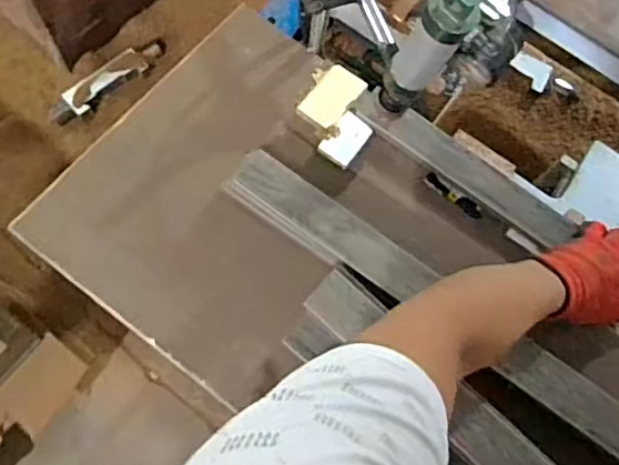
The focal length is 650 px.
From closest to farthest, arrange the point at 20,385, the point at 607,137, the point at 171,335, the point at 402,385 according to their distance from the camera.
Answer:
the point at 402,385
the point at 171,335
the point at 607,137
the point at 20,385

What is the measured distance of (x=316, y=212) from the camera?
68.2 centimetres

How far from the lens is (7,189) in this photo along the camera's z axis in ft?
5.002

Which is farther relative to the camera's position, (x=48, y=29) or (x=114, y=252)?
(x=48, y=29)

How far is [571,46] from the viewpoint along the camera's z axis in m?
0.914

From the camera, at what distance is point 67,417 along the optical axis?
1435mm

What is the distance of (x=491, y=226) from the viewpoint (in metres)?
0.756

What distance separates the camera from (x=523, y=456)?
24.89 inches

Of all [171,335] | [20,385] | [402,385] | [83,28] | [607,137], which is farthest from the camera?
[83,28]

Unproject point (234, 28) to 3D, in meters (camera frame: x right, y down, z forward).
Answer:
(-0.092, -0.261, 0.804)

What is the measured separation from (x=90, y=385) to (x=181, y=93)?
858 millimetres

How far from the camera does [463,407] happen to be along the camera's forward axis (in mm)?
646

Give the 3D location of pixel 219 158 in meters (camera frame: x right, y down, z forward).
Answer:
(-0.102, -0.092, 0.769)

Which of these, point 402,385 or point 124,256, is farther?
point 124,256

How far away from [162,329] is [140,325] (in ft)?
0.074

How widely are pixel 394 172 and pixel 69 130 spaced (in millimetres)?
1081

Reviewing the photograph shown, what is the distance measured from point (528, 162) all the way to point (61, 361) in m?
0.983

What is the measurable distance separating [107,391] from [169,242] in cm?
82.6

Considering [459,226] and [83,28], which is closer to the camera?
[459,226]

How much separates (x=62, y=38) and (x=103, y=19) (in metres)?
0.105

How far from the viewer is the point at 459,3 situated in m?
0.519

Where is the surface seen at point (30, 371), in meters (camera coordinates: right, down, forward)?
(-0.521, 0.246, 1.366)

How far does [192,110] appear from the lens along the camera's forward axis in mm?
782
